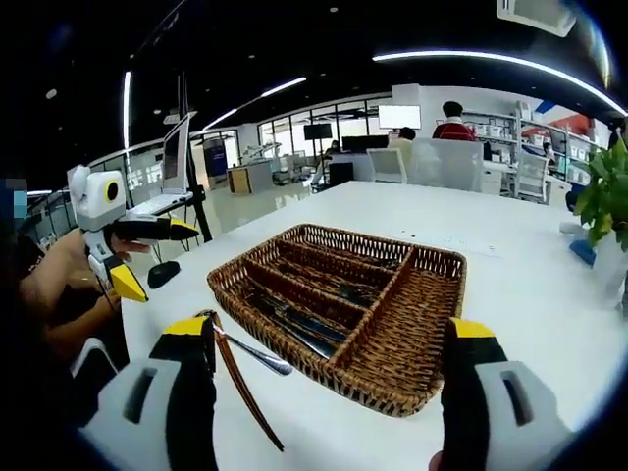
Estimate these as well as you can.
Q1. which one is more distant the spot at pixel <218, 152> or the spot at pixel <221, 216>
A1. the spot at pixel <218, 152>

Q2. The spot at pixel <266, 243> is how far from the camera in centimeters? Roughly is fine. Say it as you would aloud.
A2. forty centimetres

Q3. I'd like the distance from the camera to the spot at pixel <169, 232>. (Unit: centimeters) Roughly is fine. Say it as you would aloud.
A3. twenty-three centimetres

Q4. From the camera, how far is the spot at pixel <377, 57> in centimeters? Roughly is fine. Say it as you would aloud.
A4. two hundred sixty-nine centimetres

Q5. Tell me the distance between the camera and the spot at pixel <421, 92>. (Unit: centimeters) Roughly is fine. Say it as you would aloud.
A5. three hundred seventy centimetres

